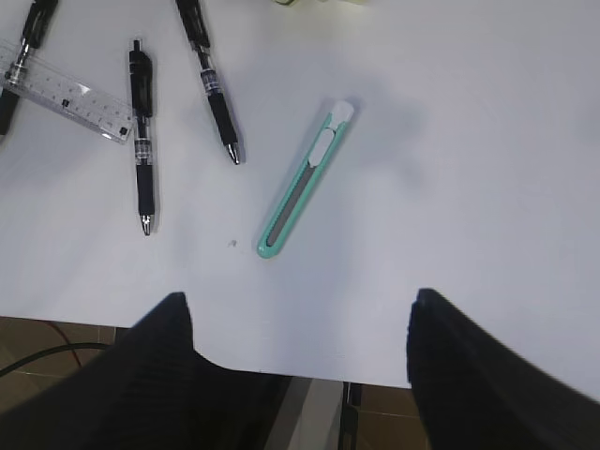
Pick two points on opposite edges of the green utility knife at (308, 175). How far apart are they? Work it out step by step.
True size ≈ 12.8 cm
Edge pixels: (263, 257), (348, 103)
Apparent size = sqrt((348 - 263)^2 + (257 - 103)^2) = 176 px
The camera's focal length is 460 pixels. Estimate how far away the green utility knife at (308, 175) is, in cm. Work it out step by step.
Depth = focal length * true size / apparent size = 460 * 12.8 / 176 = 33.5 cm
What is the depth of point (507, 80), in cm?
31.9
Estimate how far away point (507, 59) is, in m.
0.318
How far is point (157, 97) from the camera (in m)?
0.357
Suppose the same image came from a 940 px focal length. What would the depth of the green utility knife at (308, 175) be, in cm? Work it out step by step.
Depth = focal length * true size / apparent size = 940 * 12.8 / 176 = 68.4 cm
